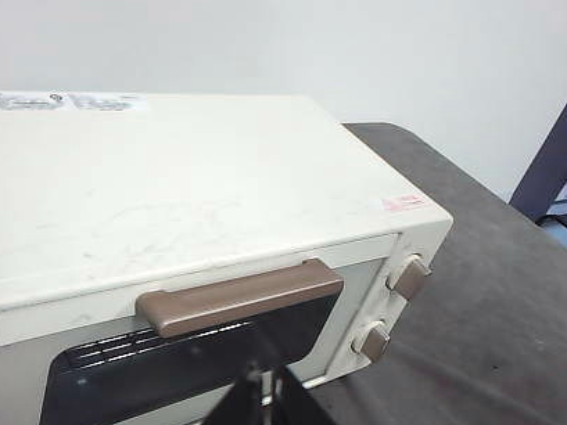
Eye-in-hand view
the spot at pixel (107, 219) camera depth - 35.7 centimeters
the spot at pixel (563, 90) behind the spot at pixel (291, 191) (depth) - 114.7 centimeters
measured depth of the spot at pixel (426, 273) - 50.0 centimeters
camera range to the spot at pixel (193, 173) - 43.1 centimeters
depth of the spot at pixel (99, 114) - 45.9 centimeters
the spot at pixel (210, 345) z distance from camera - 41.2 centimeters
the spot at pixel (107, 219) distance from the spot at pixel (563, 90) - 150.5 centimeters
